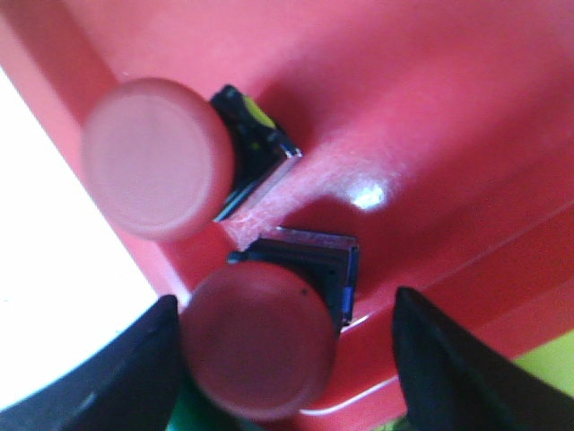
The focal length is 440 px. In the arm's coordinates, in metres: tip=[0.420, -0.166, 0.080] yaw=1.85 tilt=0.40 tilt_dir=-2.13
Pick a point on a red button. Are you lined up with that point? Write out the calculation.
Red button: at (257, 328)
Spot straight below the gripper: (295, 326)
Offset right in the picture: about -0.003 m
Offset up in the picture: about 0.006 m
Picture right, in the arm's axes = (cos(yaw), sin(yaw)) = (cos(1.85), sin(1.85)) = (-0.276, 0.961)
Picture up, in the arm's axes = (-sin(yaw), cos(yaw)) = (-0.961, -0.276)
Move = offset right * picture right + offset up * picture up = -0.003 * (-0.276, 0.961) + 0.006 * (-0.961, -0.276) = (-0.005, -0.005) m
Target = tip + move = (0.420, -0.166) + (-0.005, -0.005) = (0.415, -0.171) m
Length of the move = sqrt((-0.005)^2 + (-0.005)^2) = 0.007 m
Lined up (within 0.02 m)? 0.007 < 0.02, so yes
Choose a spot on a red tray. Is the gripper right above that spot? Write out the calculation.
Red tray: at (427, 111)
Spot straight below the gripper: (295, 326)
Offset right in the picture: about 0.034 m
Offset up in the picture: about 0.060 m
Picture right, in the arm's axes = (cos(yaw), sin(yaw)) = (cos(1.85), sin(1.85)) = (-0.276, 0.961)
Picture up, in the arm's axes = (-sin(yaw), cos(yaw)) = (-0.961, -0.276)
Move = offset right * picture right + offset up * picture up = 0.034 * (-0.276, 0.961) + 0.060 * (-0.961, -0.276) = (-0.067, 0.016) m
Target = tip + move = (0.420, -0.166) + (-0.067, 0.016) = (0.353, -0.150) m
Length of the move = sqrt((-0.067)^2 + 0.016^2) = 0.069 m
Lined up (within 0.02 m)? 0.069 >= 0.02, so no
